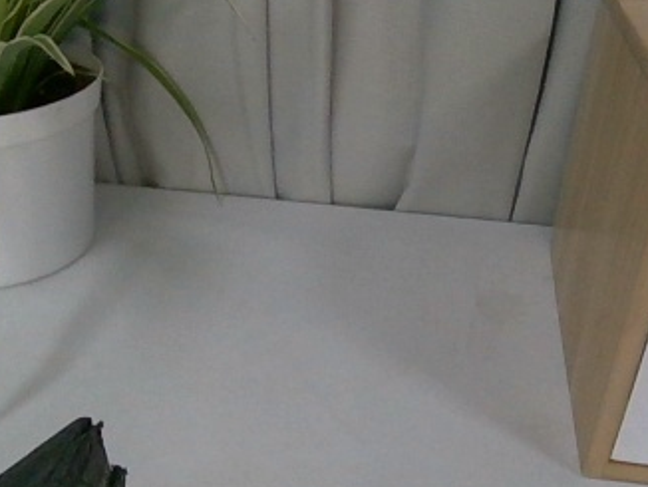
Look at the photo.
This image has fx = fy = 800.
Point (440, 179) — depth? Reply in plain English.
It's 66.4 cm away.
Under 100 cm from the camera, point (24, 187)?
Yes.
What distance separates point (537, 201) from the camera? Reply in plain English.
The camera is 65.6 cm from point (537, 201).
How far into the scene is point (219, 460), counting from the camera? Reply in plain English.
About 43.4 cm from the camera.
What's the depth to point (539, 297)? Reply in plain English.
Depth: 59.0 cm.
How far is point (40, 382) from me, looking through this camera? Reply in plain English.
The camera is 48.4 cm from point (40, 382).
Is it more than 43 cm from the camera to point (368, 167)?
Yes.
